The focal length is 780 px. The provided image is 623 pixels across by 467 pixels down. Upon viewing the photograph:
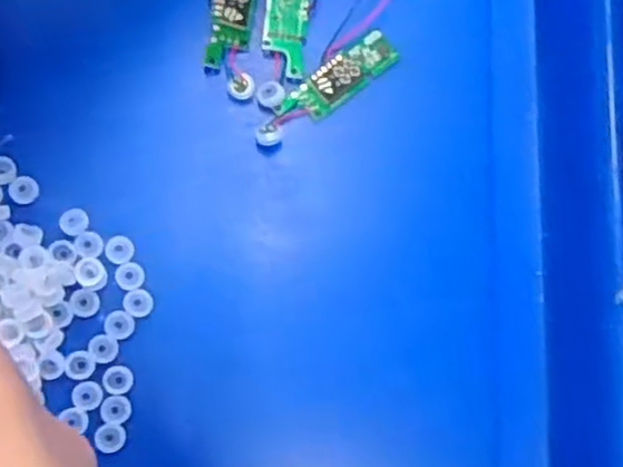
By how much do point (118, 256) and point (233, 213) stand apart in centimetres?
6.7

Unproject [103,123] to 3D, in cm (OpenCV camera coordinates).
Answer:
(-7.2, -3.8, 27.0)

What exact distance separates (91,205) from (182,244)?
0.034 metres

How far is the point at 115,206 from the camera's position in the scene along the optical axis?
0.894 feet

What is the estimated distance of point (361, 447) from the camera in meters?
0.252

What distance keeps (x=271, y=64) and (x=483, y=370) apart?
121 millimetres

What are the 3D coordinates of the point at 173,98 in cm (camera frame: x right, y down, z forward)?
(-4.9, -4.8, 27.5)

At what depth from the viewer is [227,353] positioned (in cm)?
26.9

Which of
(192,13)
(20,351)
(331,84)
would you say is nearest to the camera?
(20,351)

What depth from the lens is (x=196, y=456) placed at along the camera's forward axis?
0.829 ft

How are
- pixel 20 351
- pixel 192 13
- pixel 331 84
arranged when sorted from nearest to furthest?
1. pixel 20 351
2. pixel 331 84
3. pixel 192 13

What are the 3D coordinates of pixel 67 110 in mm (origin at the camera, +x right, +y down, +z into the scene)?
(-83, -42, 265)

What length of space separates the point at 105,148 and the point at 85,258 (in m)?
0.066

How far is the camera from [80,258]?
0.715 feet

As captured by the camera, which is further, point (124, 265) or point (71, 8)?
point (71, 8)

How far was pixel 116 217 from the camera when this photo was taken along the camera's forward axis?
0.272m

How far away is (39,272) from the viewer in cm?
21.2

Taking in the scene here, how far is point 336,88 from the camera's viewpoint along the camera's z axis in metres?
0.235

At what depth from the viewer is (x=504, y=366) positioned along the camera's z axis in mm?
257

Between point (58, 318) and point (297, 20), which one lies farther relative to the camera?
point (297, 20)

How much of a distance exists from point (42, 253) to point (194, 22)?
101 mm
